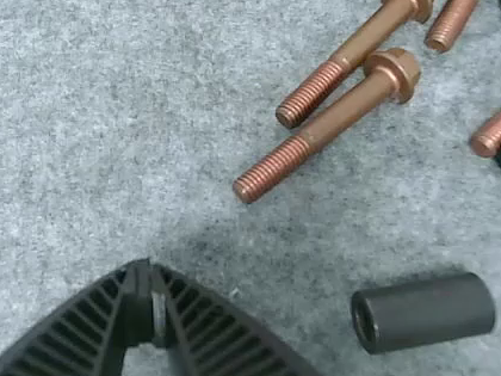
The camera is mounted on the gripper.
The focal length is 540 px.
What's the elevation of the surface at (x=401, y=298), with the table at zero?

Roughly 1.6 cm.

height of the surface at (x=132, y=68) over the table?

Roughly 0.0 cm.

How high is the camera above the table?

Roughly 16.7 cm.

